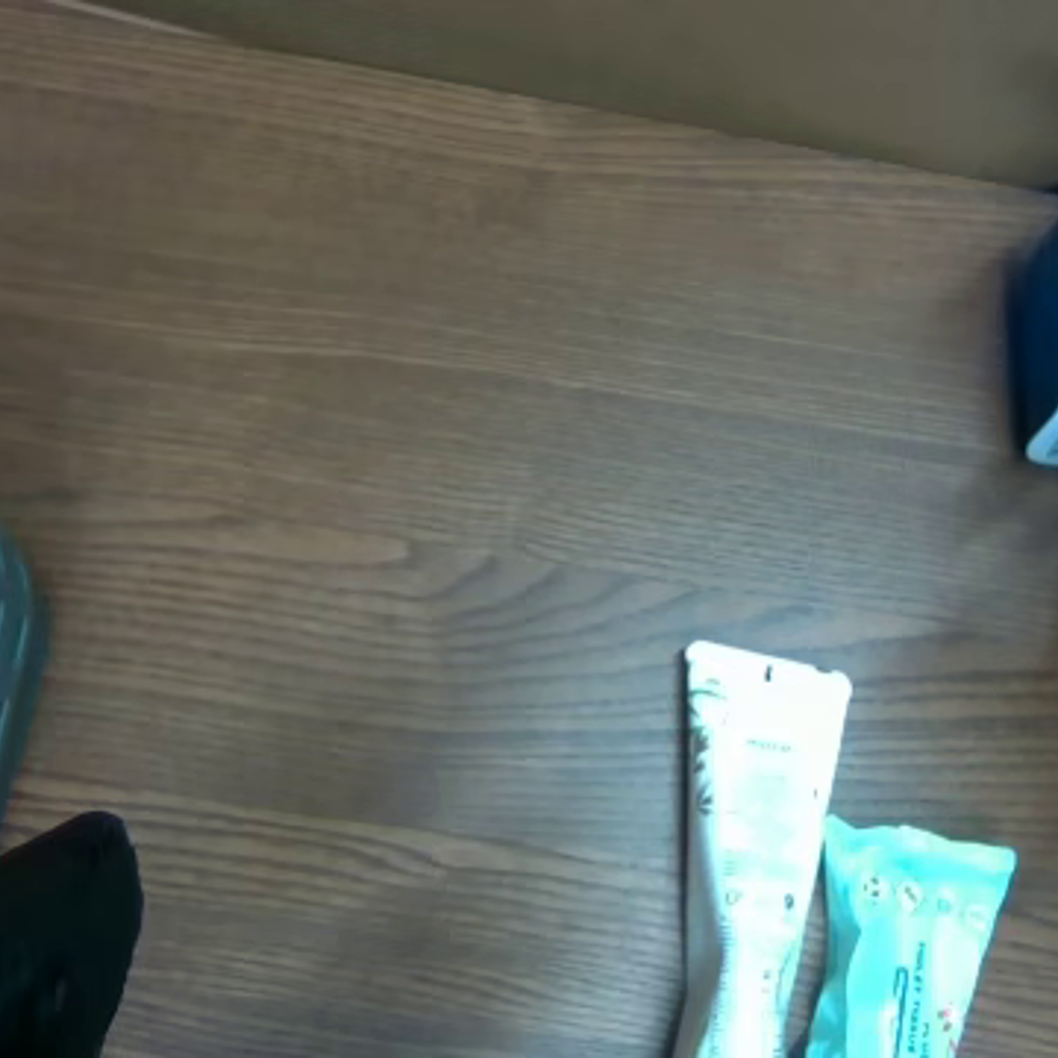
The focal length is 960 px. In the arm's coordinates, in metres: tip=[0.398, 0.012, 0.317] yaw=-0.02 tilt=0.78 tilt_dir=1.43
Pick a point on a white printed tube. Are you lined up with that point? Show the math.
White printed tube: pixel (768, 706)
Going straight down, the gripper lands at: (524, 847)
Offset right in the image ≈ 0.103 m
Offset up in the image ≈ 0.059 m
Image right, in the arm's axes = (cos(yaw), sin(yaw)) = (cos(-0.02), sin(-0.02)) = (1.000, -0.020)
Image up, in the arm's axes = (-sin(yaw), cos(yaw)) = (0.020, 1.000)
Move = offset right × image right + offset up × image up = 0.103 × (1.000, -0.020) + 0.059 × (0.020, 1.000) = (0.104, 0.057) m
New position = tip + move = (0.398, 0.012) + (0.104, 0.057) = (0.502, 0.069) m
Distance to move = √(0.104² + 0.057²) = 0.119 m
Lined up (within 0.02 m)? 0.119 ≥ 0.02, so no
